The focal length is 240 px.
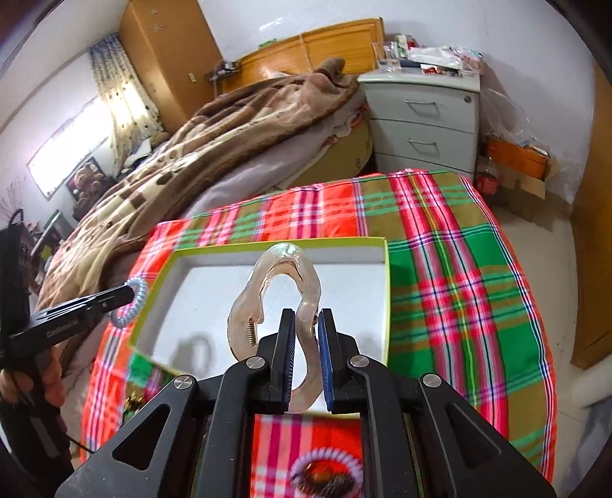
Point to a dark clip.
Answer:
(325, 475)

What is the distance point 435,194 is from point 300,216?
0.180 meters

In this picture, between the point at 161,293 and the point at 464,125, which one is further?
the point at 464,125

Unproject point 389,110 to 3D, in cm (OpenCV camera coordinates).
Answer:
(28.3, -48.9, 63.9)

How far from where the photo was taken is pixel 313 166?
0.672m

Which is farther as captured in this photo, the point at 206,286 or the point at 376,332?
the point at 206,286

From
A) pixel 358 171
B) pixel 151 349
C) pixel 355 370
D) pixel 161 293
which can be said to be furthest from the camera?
pixel 358 171

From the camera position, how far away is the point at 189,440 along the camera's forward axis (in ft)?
0.147

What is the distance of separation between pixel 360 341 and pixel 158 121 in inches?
107.40

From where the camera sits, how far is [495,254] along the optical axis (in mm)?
185

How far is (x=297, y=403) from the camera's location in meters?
0.098

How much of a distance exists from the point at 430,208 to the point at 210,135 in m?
0.972

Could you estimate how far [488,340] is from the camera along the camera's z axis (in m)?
0.144

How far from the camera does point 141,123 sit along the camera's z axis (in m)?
1.726

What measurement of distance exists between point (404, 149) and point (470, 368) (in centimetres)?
77.9

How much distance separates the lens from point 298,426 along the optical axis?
153 millimetres

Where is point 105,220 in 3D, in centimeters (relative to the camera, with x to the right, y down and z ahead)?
(-97.6, -18.3, 83.9)

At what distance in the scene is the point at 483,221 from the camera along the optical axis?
213 mm
